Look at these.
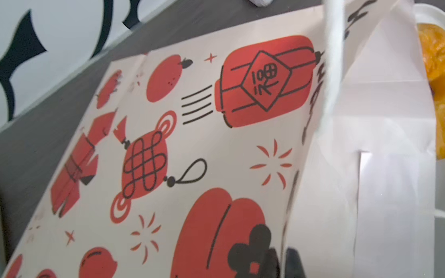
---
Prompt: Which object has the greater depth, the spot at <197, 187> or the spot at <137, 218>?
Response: That's the spot at <137, 218>.

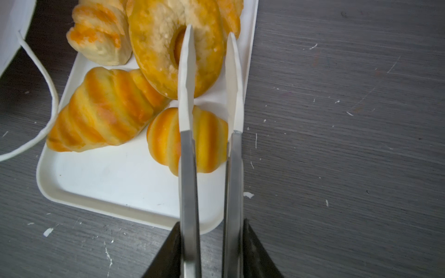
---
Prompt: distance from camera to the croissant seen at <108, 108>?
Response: Estimated at 15 cm.

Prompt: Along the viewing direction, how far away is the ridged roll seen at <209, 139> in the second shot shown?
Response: About 14 cm from the camera.

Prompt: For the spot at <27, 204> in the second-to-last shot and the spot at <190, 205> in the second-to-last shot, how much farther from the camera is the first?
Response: It's 23 cm farther away.

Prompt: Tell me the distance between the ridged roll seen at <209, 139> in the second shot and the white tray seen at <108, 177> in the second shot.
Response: Estimated: 13 cm.

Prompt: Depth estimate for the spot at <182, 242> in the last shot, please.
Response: Somewhere near 7 cm.

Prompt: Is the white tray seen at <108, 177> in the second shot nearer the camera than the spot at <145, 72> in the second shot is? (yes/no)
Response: no

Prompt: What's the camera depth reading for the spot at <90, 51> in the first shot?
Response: Somewhere near 46 cm.

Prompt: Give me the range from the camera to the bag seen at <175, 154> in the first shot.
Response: It's roughly 20 cm from the lens.

